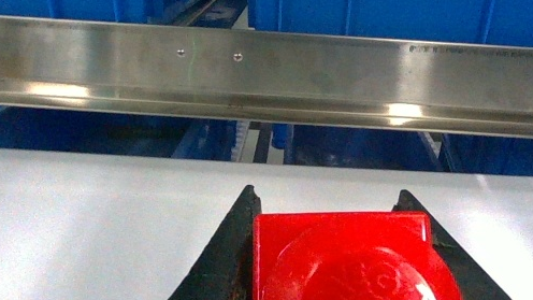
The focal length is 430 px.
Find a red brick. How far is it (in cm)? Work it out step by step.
Pixel: (354, 277)
Endpoints: (253, 281), (457, 281)
Span in the image = 457 - 253 = 204 px
Real span ≈ 3.3 cm
Depth = focal length * real span / span in the image = 430 * 3.3 / 204 = 7.0 cm
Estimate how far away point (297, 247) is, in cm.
6.9
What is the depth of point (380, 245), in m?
0.068
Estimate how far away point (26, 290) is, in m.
0.373
